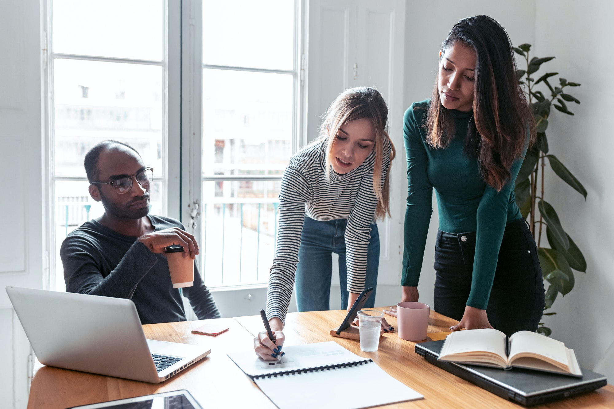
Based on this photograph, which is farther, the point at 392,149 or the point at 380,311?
the point at 392,149

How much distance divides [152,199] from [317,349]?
4.99 ft

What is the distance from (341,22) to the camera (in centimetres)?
261

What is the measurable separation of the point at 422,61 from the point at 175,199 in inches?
62.8

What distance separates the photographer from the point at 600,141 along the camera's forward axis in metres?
2.58

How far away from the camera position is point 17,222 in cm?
209

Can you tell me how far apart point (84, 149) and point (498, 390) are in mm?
2028

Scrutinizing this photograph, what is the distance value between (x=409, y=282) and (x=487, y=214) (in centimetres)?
30

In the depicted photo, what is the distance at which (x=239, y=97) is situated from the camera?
2.54 m

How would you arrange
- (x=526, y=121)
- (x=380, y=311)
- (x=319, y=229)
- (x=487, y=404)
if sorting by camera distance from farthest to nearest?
(x=319, y=229), (x=526, y=121), (x=380, y=311), (x=487, y=404)

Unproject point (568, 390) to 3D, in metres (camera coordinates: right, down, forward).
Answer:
(0.48, 0.34, 0.92)

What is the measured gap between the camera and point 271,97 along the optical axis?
8.55ft

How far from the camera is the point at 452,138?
1.50 meters

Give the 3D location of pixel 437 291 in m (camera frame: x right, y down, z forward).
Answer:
(0.43, 0.29, 1.64)

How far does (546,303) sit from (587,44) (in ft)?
4.52

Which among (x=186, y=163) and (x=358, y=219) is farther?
(x=186, y=163)

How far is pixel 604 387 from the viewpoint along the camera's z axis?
3.25 ft

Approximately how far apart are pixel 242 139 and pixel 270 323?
1.49m

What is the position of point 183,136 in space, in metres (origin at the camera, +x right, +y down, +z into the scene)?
(-0.60, -0.33, 2.42)

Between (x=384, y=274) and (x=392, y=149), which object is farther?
(x=384, y=274)

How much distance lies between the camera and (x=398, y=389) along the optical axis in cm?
96

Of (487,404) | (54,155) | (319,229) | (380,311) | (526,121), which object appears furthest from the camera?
(54,155)

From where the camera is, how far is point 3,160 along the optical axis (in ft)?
6.72
